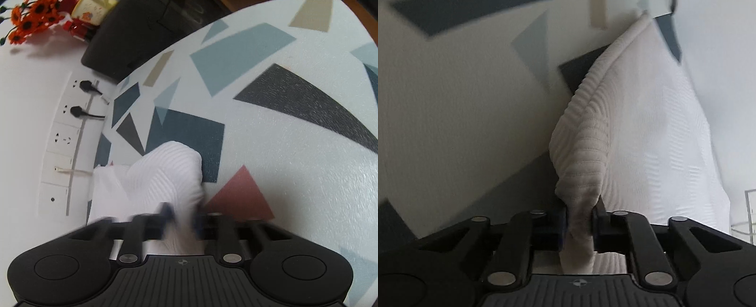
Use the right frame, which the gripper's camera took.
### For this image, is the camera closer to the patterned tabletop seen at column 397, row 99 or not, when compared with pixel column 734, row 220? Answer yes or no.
yes

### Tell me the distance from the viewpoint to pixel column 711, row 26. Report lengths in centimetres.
roughly 42.9 cm

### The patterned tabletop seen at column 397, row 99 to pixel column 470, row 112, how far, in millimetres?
roughly 44 mm

